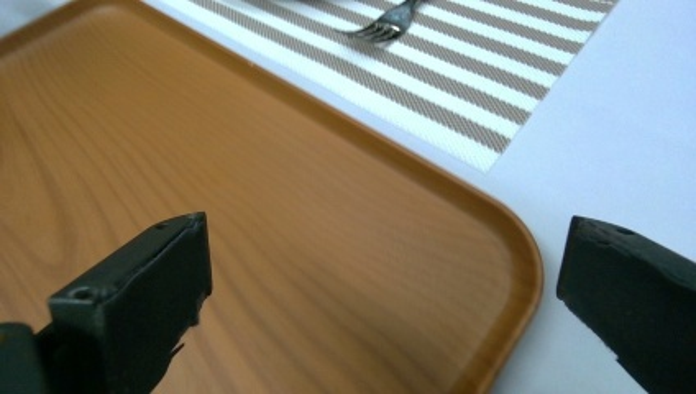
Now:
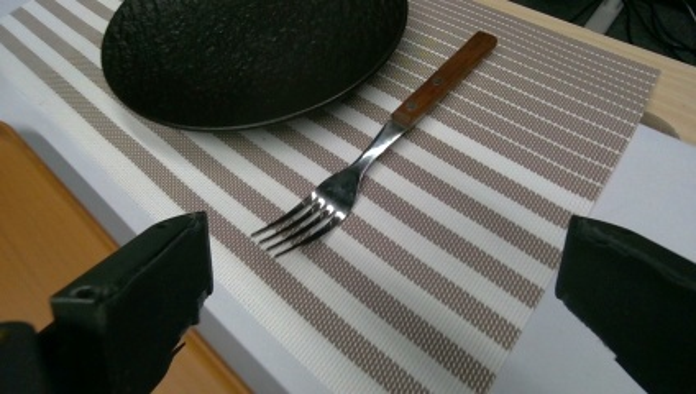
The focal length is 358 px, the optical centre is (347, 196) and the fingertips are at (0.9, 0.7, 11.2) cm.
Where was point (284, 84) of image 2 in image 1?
out of view
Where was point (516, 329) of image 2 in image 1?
[526, 111]
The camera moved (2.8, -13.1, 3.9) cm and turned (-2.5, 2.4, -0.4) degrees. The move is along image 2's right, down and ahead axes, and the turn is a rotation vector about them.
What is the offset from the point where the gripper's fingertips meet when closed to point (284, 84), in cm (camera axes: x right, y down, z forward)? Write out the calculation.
Match in image 1: out of view, so can't triangulate
Estimated depth ≈ 22.4 cm
Right of the camera = (x − centre x) × depth ÷ focal length = (284 − 347) × 22.4 ÷ 358 = -3.9 cm
Down from the camera = (y − centre y) × depth ÷ focal length = (84 − 196) × 22.4 ÷ 358 = -7.0 cm
From the fingertips = (right, down, depth) − fingertips = (-3.9, -7.0, 22.4) − (0.9, 0.7, 11.2) = (-4.8, -7.7, 11.2) cm
Between the fingers? no
